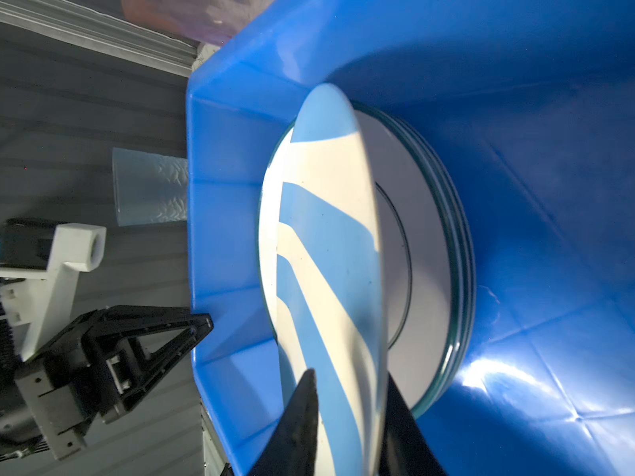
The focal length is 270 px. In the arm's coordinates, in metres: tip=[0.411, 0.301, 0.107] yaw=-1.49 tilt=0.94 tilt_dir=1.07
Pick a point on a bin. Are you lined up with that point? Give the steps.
Bin: pixel (573, 108)
Spot straight below the gripper: (344, 384)
Error right in the picture ≈ 0.052 m
Error up in the picture ≈ 0.097 m
Picture right, in the arm's axes = (cos(yaw), sin(yaw)) = (cos(-1.49), sin(-1.49)) = (0.081, -0.997)
Picture up, in the arm's axes = (-sin(yaw), cos(yaw)) = (0.997, 0.081)
Move = error right × picture right + error up × picture up = 0.052 × (0.081, -0.997) + 0.097 × (0.997, 0.081) = (0.101, -0.044) m
New position = tip + move = (0.411, 0.301) + (0.101, -0.044) = (0.512, 0.257) m
Length of the move = √(0.101² + (-0.044)²) = 0.110 m
Lined up (within 0.02 m)? 0.110 ≥ 0.02, so no
